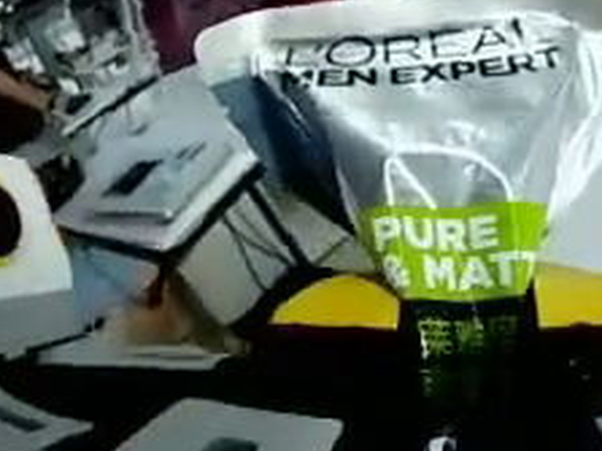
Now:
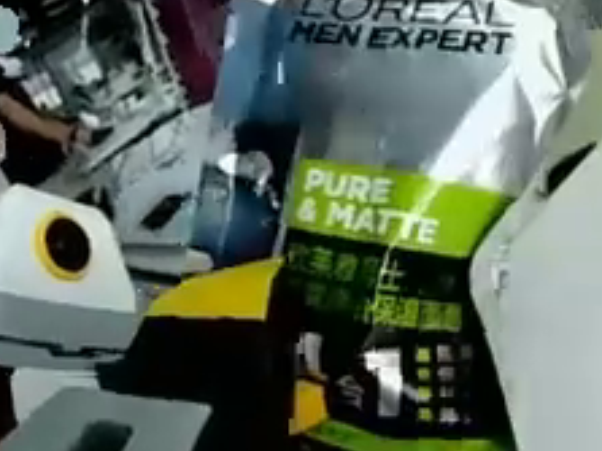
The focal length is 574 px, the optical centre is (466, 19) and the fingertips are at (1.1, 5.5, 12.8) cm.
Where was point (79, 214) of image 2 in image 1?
[8, 178]
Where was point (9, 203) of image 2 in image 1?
out of view
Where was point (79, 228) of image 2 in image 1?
[8, 196]
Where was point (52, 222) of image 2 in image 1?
out of view
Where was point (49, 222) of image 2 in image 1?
out of view
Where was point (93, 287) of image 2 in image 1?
[26, 271]
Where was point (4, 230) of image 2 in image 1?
out of view
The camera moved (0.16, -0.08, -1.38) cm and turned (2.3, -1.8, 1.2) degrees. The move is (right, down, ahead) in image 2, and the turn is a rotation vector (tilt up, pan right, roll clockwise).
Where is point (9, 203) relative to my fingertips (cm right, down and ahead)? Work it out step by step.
Match in image 1: out of view, so can't triangulate
Estimated depth ≈ 15.9 cm
Right of the camera ≈ -17.5 cm
Down from the camera ≈ 7.1 cm
From the fingertips = (right, down, depth) - fingertips = (-17.5, 7.1, 15.9) - (1.1, 5.5, 12.8) = (-18.6, 1.6, 3.1) cm
If I closed now, would that point be between the fingertips? no
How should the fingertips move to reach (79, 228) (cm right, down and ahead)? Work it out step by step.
Match in image 1: (8, 196)
Lens distortion: too large to triangulate
Estimated depth ≈ 18.1 cm
Right of the camera ≈ -15.6 cm
Down from the camera ≈ 8.4 cm
From the fingertips = (right, down, depth) - fingertips = (-15.6, 8.4, 18.1) - (1.1, 5.5, 12.8) = (-16.7, 2.9, 5.3) cm
If I closed now, would that point be between the fingertips? no
